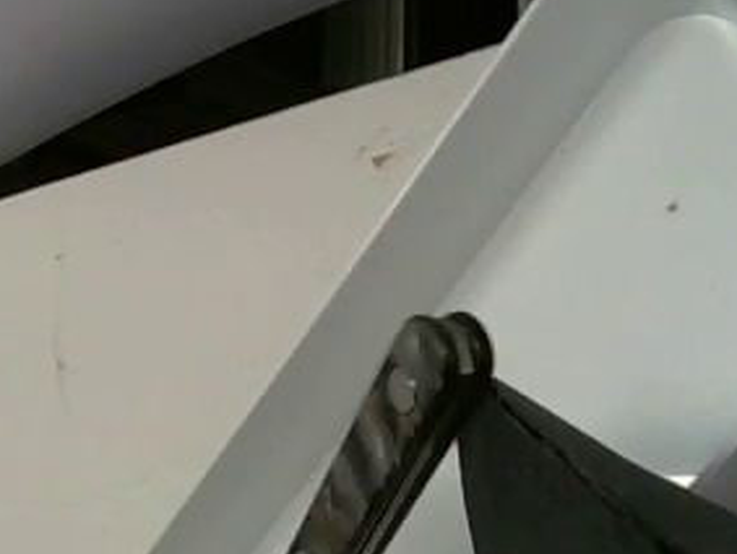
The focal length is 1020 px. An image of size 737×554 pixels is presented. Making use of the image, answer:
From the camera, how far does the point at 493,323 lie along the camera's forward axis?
0.777ft

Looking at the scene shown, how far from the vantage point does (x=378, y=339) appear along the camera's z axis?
238 mm

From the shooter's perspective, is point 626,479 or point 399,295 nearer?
point 626,479

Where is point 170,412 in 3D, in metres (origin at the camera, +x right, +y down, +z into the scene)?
(-0.058, 0.039, 0.292)

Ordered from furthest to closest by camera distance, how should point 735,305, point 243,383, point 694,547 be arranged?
1. point 243,383
2. point 735,305
3. point 694,547

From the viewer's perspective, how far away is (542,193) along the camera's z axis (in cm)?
23.5

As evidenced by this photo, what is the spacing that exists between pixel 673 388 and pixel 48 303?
212 mm

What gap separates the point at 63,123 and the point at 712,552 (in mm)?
312

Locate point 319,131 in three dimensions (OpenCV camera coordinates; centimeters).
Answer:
(-1.4, -4.0, 28.2)

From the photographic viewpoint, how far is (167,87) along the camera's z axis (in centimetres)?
33.0

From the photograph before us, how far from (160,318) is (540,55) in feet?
0.477

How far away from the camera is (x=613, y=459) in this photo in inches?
4.49

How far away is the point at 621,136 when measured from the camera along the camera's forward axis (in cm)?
22.8

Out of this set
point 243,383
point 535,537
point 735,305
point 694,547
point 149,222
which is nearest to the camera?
point 694,547

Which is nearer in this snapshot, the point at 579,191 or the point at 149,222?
the point at 579,191

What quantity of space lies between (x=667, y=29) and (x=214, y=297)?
13.9 cm

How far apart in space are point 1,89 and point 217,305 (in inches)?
4.34

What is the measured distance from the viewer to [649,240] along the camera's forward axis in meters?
0.220

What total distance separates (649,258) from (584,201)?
0.066 ft

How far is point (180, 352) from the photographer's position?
0.295m

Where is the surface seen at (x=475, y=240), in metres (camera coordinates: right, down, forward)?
(0.023, -0.008, 0.237)

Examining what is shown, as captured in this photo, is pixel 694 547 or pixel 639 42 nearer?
pixel 694 547

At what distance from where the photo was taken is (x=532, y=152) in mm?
229
